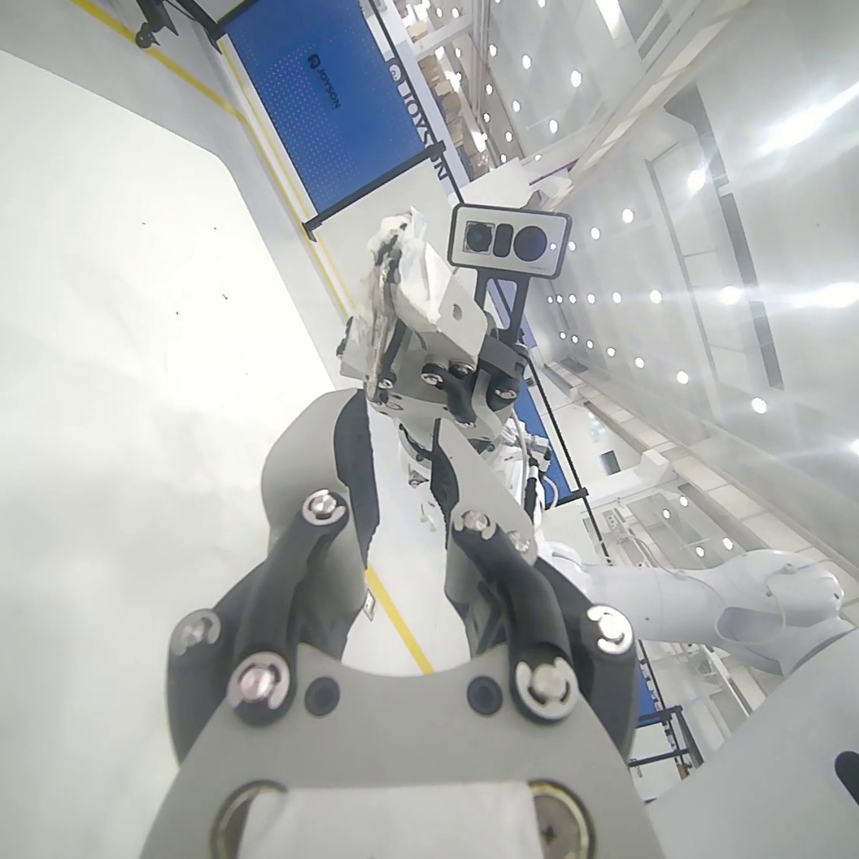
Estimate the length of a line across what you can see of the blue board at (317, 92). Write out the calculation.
True size ≈ 84.4 cm
Edge pixels: (270, 116), (383, 59)
Apparent size = √((383 - 270)² + (116 - 59)²) = 127 px
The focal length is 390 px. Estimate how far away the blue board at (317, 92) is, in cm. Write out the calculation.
Distance from the camera = focal length × true size / apparent size = 390 × 84.4 / 127 = 259.2 cm
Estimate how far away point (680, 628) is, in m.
0.446
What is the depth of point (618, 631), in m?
0.074
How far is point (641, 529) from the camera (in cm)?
588.8
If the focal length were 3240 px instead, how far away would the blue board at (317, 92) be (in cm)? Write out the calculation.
Distance from the camera = focal length × true size / apparent size = 3240 × 84.4 / 127 = 2153.2 cm
